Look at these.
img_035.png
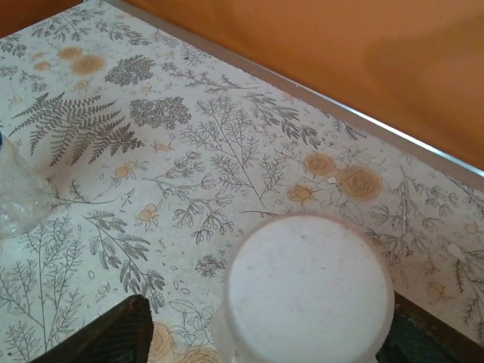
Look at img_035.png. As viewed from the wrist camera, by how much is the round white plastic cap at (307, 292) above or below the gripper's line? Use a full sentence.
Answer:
In the gripper frame, the vertical correction needed to align with the round white plastic cap at (307, 292) is 2.2 centimeters up.
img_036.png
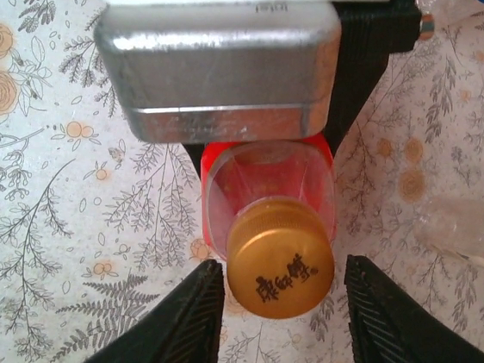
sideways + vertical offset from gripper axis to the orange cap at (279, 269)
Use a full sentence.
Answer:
In the wrist camera view, aligning the jaws with the orange cap at (279, 269) takes a move of 0.1 centimeters to the left and 0.6 centimeters up.
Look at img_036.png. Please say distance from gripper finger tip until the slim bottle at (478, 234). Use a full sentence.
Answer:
Measured at the fingertips, my distance to the slim bottle at (478, 234) is 28.0 centimeters.
